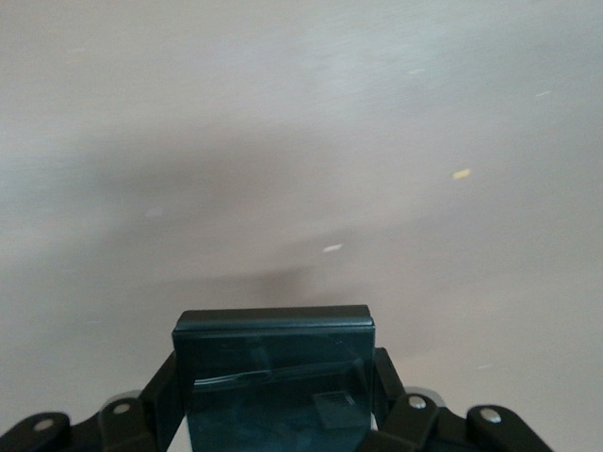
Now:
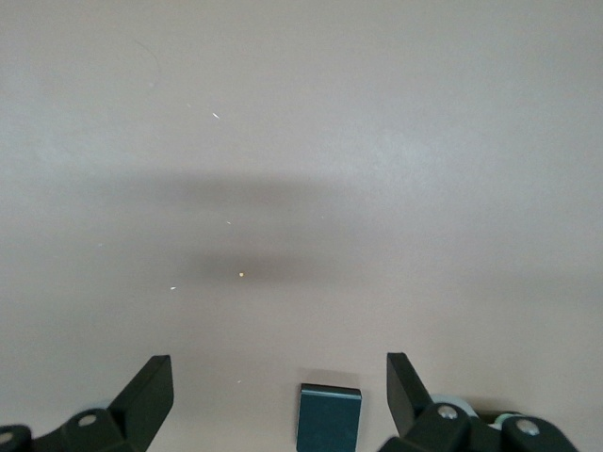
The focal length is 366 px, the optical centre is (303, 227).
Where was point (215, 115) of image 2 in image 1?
out of view
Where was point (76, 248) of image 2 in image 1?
[89, 241]
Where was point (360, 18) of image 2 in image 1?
out of view
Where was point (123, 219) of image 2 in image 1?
[171, 144]
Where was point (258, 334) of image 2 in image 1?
[499, 283]
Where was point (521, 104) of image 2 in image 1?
out of view
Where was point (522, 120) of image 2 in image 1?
out of view
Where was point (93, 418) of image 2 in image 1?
on the gripper
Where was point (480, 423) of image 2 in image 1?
on the gripper
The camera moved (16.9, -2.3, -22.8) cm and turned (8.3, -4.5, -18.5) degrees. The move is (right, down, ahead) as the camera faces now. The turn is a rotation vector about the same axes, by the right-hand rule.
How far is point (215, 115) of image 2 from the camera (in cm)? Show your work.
In image 1: out of view, so can't triangulate
Estimated depth ~ 39.9 cm
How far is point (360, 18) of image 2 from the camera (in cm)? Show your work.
In image 1: out of view, so can't triangulate
Estimated depth ~ 37.7 cm
